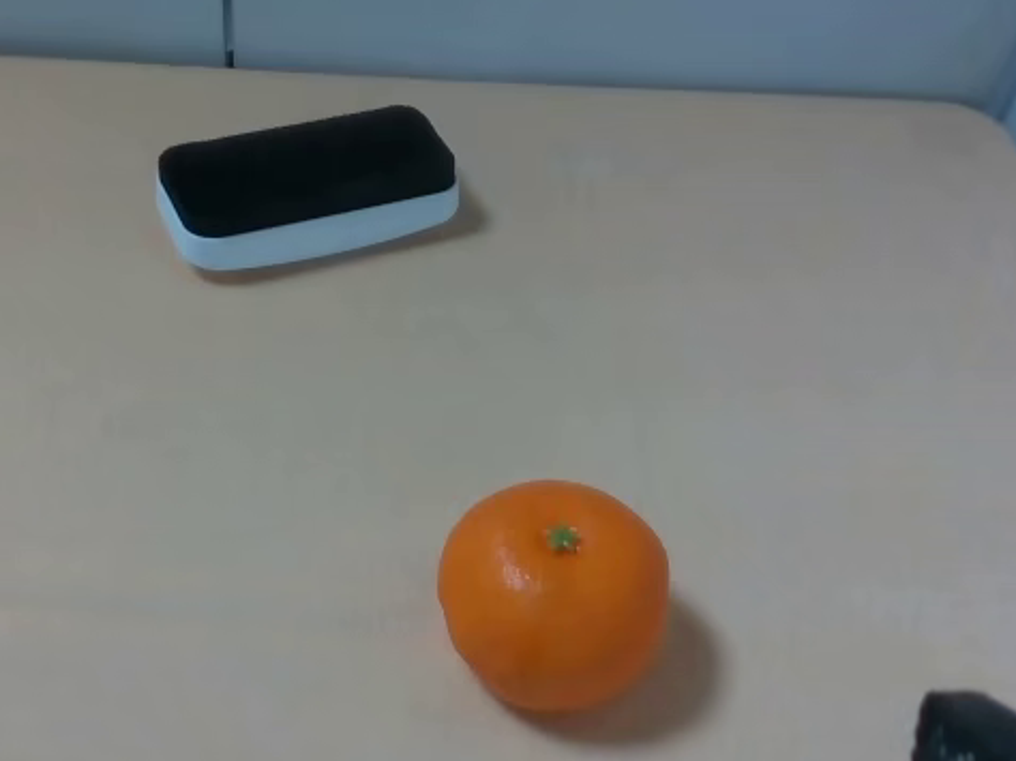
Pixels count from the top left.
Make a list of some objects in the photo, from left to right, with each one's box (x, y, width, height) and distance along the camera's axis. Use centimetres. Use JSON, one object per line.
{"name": "black object", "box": [159, 105, 298, 133], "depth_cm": 55.7}
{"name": "orange fruit", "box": [437, 480, 232, 232], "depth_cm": 39.9}

